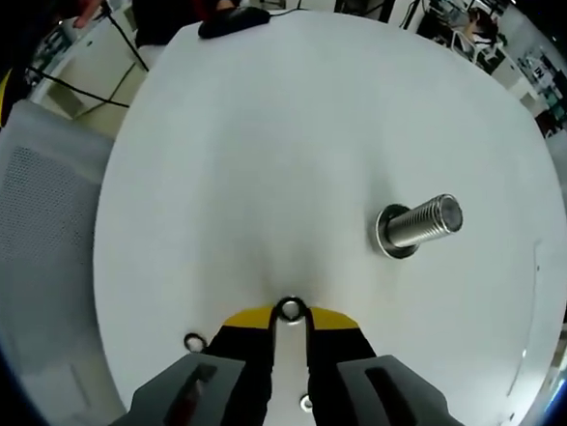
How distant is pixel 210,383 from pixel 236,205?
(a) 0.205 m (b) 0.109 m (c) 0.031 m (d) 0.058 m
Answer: (b)
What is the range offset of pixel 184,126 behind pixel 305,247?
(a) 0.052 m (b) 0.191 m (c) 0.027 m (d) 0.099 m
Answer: (c)
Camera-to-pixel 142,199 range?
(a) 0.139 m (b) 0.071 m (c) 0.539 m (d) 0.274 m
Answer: (a)
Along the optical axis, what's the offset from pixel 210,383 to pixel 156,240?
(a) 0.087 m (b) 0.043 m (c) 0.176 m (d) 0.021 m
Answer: (a)
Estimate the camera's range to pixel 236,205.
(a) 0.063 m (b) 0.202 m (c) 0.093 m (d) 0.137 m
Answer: (d)
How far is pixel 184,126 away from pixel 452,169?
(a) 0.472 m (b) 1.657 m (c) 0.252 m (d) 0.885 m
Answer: (c)
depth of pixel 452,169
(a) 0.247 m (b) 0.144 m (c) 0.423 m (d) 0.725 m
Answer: (b)
